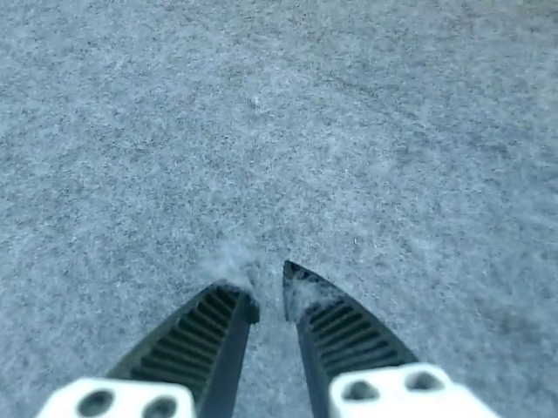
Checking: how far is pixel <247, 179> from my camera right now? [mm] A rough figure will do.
193mm
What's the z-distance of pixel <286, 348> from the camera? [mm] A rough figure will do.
159mm
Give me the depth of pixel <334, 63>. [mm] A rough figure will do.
217mm
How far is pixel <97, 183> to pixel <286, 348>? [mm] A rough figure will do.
126mm
